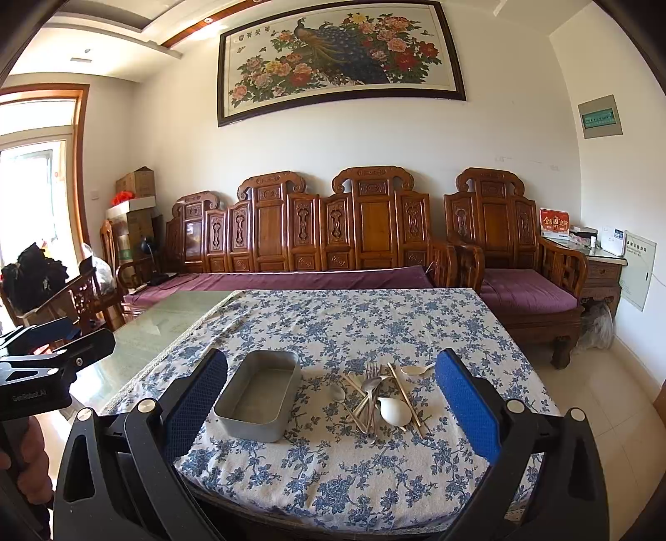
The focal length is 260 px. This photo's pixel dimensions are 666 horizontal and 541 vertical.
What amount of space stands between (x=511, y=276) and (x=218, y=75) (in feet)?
8.42

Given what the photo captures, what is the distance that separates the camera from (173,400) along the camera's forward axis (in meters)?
0.07

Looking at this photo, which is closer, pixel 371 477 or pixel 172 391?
pixel 172 391

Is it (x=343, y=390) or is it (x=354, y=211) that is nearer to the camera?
(x=343, y=390)

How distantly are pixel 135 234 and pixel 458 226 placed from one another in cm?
244.3

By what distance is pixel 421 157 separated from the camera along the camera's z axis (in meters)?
1.45

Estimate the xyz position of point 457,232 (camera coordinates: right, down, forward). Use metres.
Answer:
(0.793, -0.303, 1.457)

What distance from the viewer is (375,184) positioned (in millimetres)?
1524

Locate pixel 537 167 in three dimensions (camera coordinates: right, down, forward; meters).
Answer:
(1.467, -0.806, 1.251)

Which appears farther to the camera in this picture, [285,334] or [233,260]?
[233,260]

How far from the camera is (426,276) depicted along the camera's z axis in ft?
4.39

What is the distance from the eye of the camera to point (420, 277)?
1345 mm

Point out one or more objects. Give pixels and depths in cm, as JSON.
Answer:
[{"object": "blue floral tablecloth", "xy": [358, 316], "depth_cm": 78.0}, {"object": "armchair", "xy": [516, 266], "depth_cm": 136.9}, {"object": "small white spoon", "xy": [416, 369], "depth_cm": 51.7}, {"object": "large white spoon", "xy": [393, 412], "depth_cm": 39.0}, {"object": "empty grey metal tray", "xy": [260, 395], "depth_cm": 47.7}]

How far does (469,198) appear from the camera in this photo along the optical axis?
140.9cm

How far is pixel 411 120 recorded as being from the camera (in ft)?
4.53

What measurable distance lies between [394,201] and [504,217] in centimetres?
75.2

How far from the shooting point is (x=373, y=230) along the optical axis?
5.132ft

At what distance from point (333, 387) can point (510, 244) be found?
152.6 cm
